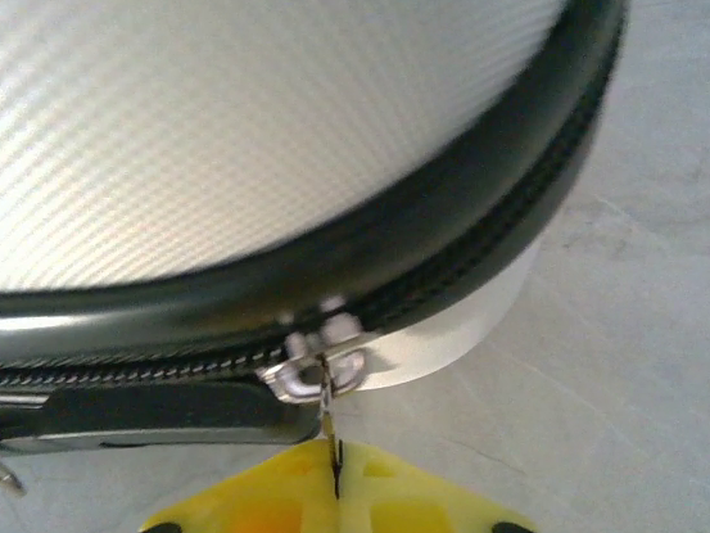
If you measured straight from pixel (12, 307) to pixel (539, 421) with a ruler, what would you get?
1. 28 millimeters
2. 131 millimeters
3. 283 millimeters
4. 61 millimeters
2. 131 millimeters

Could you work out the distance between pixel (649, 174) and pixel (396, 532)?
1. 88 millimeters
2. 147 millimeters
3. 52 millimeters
2. 147 millimeters

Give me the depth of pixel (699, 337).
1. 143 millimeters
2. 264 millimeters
1. 143 millimeters

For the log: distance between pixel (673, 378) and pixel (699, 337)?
14 millimeters

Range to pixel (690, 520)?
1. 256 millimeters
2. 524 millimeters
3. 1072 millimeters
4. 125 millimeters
4. 125 millimeters

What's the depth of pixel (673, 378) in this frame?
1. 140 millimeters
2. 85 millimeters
1. 140 millimeters

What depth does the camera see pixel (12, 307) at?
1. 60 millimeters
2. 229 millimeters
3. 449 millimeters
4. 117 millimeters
1. 60 millimeters

